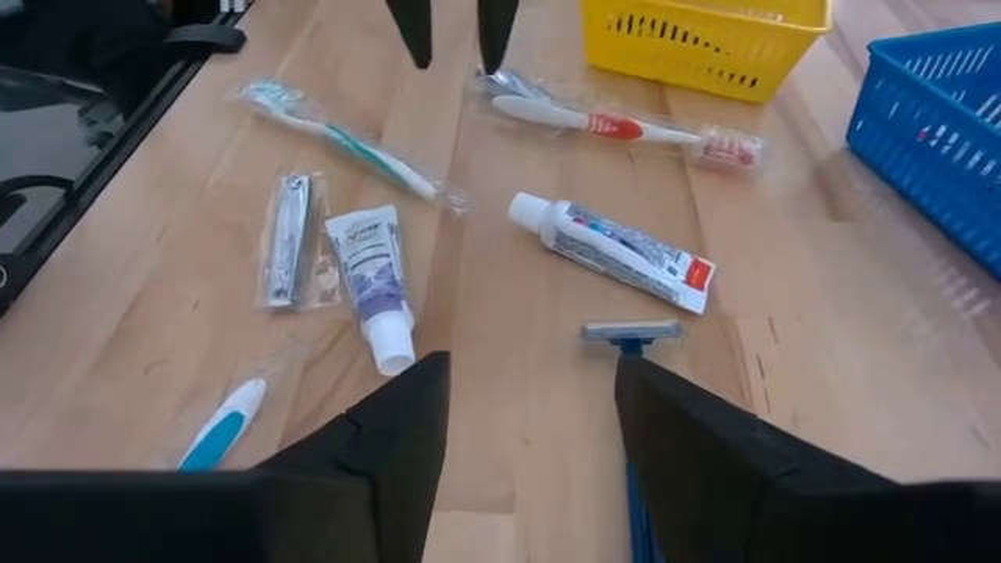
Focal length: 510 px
**Camera distance of the toothbrush at 724,147? Answer in metres.**
0.288

**Camera distance of the white tube at 602,244? Answer in metres.**
0.237

**Planning a pinch grasp on the white tube at 602,244: how wide is it? Answer in metres.**
0.024

**how long is the white tube at 602,244
Answer in metres.**
0.102

**How far is the white tube at 602,244 away from the toothbrush at 724,147? Answer in metres.**
0.112

